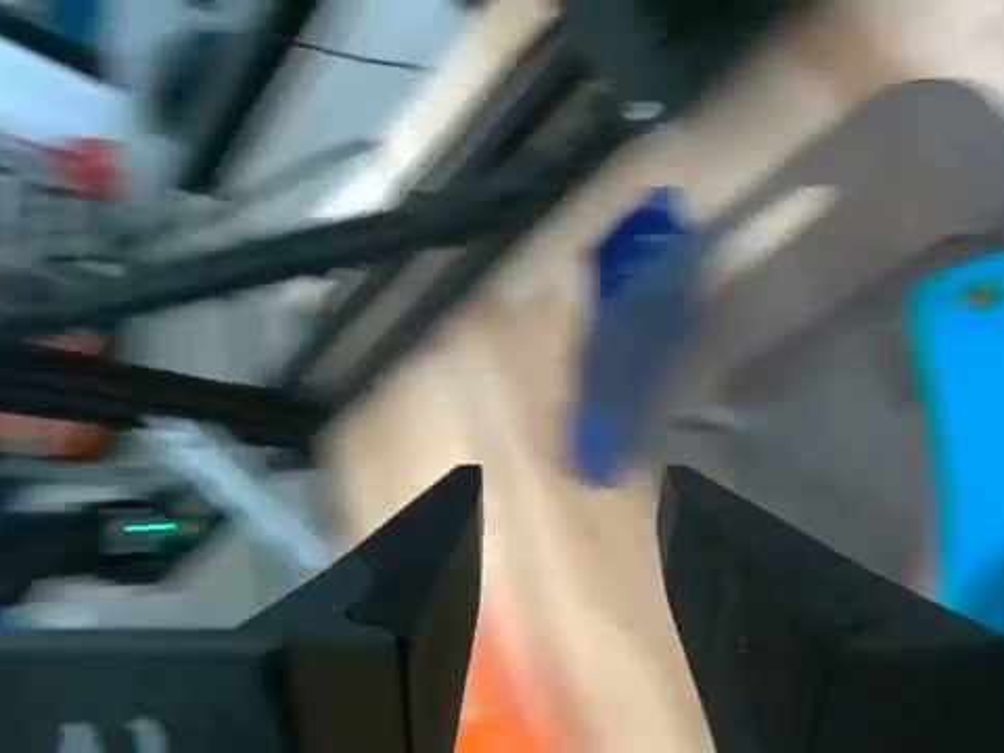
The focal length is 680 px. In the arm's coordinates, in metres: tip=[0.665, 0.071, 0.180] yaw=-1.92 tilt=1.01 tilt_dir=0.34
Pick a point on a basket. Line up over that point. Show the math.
Basket: pixel (814, 337)
Going straight down, the gripper lands at: (909, 557)
Error right in the image ≈ -0.015 m
Error up in the image ≈ 0.081 m
Image right, in the arm's axes = (cos(yaw), sin(yaw)) = (cos(-1.92), sin(-1.92)) = (-0.342, -0.940)
Image up, in the arm's axes = (-sin(yaw), cos(yaw)) = (0.940, -0.342)
Move = error right * image right + error up * image up = -0.015 * (-0.342, -0.940) + 0.081 * (0.940, -0.342) = (0.081, -0.014) m
Goal = tip + move = (0.665, 0.071) + (0.081, -0.014) = (0.746, 0.057) m
Length of the move = sqrt(0.081^2 + (-0.014)^2) = 0.082 m
Lined up before the move (within 0.02 m)? 0.082 >= 0.02, so no
